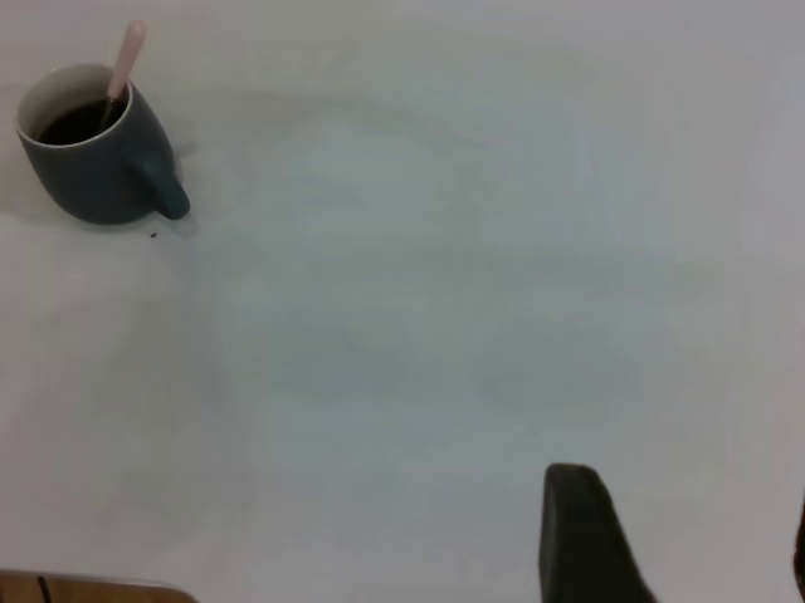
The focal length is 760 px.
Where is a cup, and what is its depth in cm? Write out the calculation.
Position in the image: (113, 176)
Opposite edges: (42, 181), (159, 123)
Span in the image = sqrt((159 - 42)^2 + (181 - 123)^2) = 131 px
Physical span: about 9.2 cm
Depth = focal length * physical span / span in the image = 760 * 9.2 / 131 = 53.4 cm
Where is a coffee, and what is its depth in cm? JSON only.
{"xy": [79, 124], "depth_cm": 57.2}
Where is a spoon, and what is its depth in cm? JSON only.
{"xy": [121, 76], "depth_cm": 55.1}
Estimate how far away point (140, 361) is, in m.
0.53
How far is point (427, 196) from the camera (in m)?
0.59
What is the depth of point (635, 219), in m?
0.58
